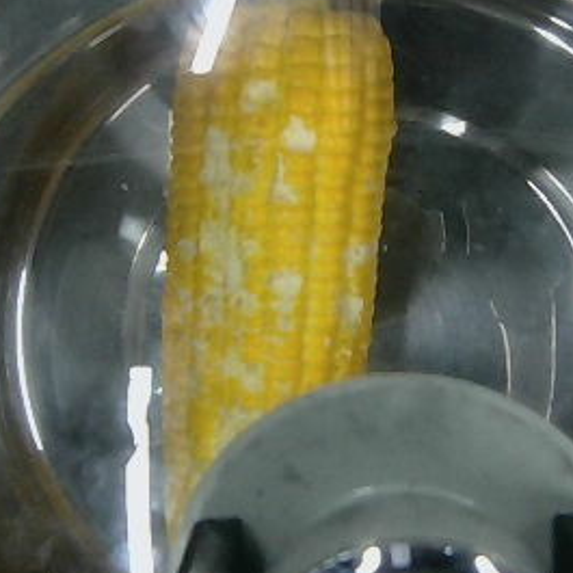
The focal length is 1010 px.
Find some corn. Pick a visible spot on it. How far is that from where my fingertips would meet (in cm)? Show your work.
Where the fingertips would meet: pixel (396, 569), depth ≈ 16.0 cm
Corn: pixel (282, 137), depth ≈ 21.0 cm
Forward = object depth - fingertip depth = 21.0 - 16.0 = 5.0 cm
Right of the fingertips ≈ -2.0 cm
Down from the fingertips ≈ -7.2 cm
Straight-line distance = √(forward² + right² + down²) = √(5.0² + (-2.0)² + (-7.2)²) = 9.0 cm
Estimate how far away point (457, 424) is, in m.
0.152
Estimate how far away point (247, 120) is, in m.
0.210
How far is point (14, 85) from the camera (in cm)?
18.7
